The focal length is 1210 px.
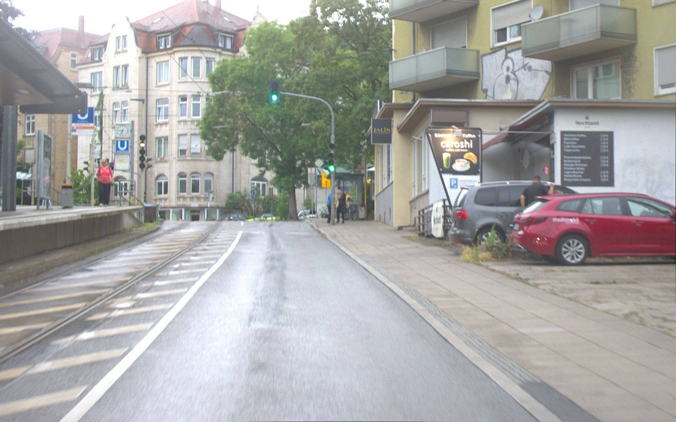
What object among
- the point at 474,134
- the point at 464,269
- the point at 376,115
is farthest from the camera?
the point at 376,115

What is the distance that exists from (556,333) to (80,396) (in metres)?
5.87

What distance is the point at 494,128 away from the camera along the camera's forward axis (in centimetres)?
4042

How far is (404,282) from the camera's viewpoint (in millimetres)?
19765

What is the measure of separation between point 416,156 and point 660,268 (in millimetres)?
25083

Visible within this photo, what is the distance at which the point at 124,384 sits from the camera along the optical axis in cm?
899

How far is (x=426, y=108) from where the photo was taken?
1644 inches

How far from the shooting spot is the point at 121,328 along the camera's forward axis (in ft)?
41.9

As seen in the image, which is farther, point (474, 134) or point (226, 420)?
point (474, 134)

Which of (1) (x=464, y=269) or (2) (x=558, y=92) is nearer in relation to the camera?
(1) (x=464, y=269)

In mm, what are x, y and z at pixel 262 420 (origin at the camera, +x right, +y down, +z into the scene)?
(-479, 1379, 7835)

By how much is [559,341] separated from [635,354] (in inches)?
42.8

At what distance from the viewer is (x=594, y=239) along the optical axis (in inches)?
931

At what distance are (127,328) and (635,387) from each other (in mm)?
5644

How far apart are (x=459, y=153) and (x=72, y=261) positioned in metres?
12.6

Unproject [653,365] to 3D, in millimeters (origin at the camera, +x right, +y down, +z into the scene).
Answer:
(2729, 1354, 10350)

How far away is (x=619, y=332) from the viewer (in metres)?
12.8

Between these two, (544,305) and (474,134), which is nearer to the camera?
(544,305)

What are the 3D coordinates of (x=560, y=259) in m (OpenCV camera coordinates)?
(4.66, 1.07, 25.00)

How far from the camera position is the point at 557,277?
19951mm

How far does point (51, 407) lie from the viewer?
813 cm

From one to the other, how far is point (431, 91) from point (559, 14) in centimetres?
787

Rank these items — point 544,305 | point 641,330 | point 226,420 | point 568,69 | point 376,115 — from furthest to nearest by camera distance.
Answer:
point 376,115 → point 568,69 → point 544,305 → point 641,330 → point 226,420
